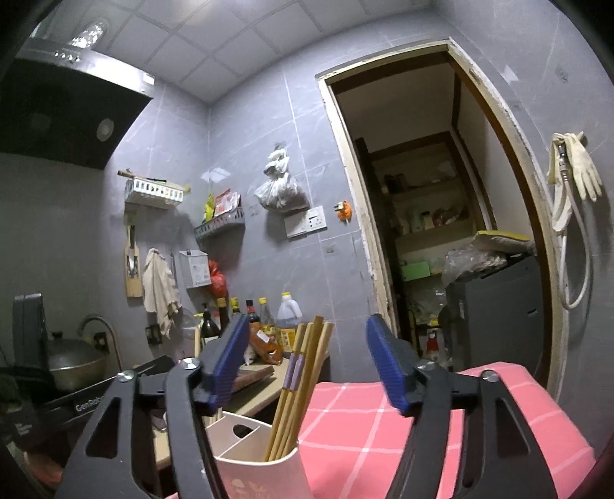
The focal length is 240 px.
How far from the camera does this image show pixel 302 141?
95.2cm

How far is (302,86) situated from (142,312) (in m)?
1.267

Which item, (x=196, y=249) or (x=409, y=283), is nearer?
(x=196, y=249)

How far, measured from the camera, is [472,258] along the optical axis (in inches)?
40.47

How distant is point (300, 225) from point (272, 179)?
224mm

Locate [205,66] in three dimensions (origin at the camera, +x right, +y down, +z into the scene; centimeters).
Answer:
(-59.3, -114.6, 98.0)

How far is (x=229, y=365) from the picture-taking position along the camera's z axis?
0.091 meters

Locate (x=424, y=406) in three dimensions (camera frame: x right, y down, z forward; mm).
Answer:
(41, 51, 62)

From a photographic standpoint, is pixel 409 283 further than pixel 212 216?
Yes

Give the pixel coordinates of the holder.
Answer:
(258, 462)

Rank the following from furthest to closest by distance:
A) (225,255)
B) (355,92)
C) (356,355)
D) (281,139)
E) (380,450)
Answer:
(355,92), (225,255), (281,139), (356,355), (380,450)

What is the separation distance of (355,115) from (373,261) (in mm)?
1477

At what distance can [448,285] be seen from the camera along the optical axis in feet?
3.891

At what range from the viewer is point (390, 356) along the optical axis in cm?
9.2

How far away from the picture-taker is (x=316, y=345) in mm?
190

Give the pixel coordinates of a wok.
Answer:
(73, 361)

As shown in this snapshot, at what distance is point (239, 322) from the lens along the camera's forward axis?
11.3 centimetres

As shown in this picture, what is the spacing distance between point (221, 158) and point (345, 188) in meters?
0.760

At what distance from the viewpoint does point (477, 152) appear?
1.300m

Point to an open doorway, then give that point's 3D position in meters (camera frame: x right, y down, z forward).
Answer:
(441, 238), at (1.195, -0.159, 1.820)
